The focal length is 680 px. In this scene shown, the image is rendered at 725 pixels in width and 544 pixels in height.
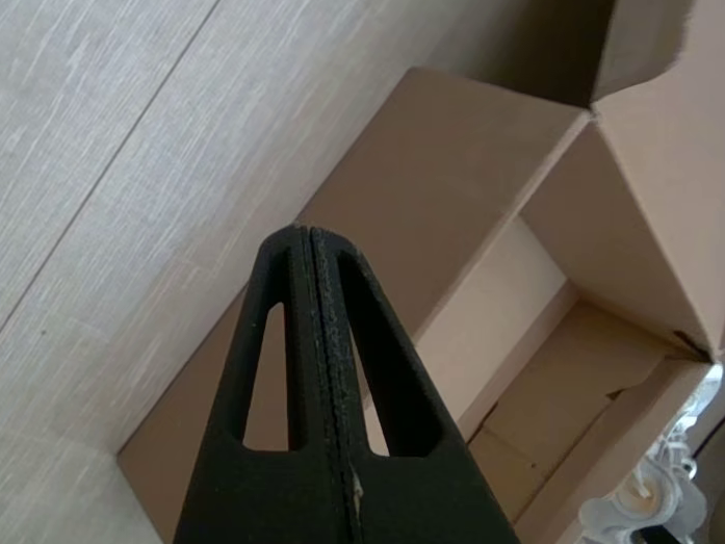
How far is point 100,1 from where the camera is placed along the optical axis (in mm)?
270

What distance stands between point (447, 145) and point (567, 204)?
0.12 metres

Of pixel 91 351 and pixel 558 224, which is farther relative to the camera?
pixel 558 224

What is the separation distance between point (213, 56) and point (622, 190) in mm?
225

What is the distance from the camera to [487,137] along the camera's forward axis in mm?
337

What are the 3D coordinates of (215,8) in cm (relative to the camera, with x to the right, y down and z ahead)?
(-6.8, -12.0, 30.2)

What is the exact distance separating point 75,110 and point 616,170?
0.27 meters

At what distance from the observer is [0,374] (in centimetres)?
31.7

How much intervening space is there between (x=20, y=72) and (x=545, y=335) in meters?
0.47

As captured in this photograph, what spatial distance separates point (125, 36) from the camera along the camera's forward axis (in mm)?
282

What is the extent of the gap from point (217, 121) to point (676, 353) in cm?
39.8

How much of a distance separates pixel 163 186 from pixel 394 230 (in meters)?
0.12

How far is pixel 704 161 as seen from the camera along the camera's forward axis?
19.12 inches

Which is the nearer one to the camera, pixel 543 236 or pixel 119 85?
pixel 119 85

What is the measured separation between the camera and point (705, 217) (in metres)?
0.49

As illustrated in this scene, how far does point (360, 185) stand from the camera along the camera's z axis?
36.9 cm

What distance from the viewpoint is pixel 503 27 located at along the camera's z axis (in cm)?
41.5

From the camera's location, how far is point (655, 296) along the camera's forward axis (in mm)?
494

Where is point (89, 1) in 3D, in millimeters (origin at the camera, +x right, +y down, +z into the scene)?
(-114, -113, 267)

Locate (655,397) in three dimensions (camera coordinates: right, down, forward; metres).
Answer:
(0.213, 0.094, 0.542)

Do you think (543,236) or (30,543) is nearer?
(30,543)
